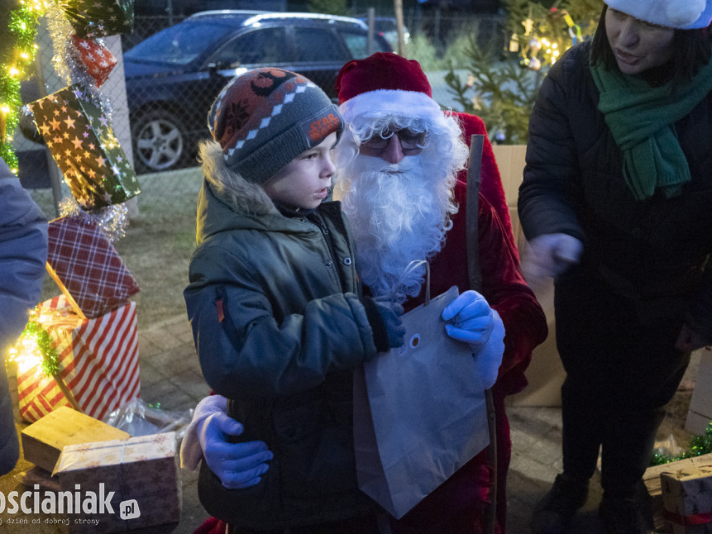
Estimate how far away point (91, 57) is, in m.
2.975
